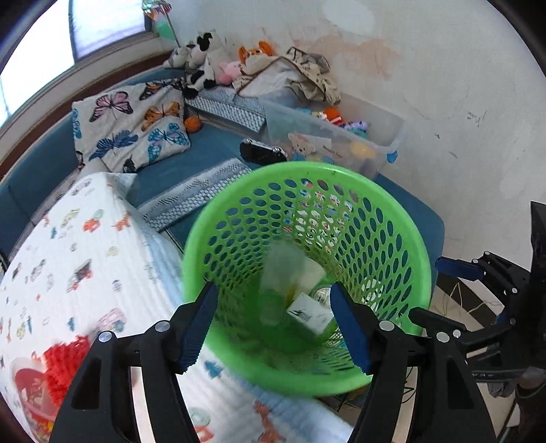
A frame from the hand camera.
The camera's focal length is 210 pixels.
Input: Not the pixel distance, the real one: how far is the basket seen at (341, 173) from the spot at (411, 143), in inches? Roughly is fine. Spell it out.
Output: Twenty-two inches.
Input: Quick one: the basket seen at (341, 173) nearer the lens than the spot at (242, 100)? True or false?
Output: True.
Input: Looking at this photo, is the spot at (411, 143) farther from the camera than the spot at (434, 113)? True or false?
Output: True.
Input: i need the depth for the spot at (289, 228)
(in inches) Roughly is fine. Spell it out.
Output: Fourteen inches.
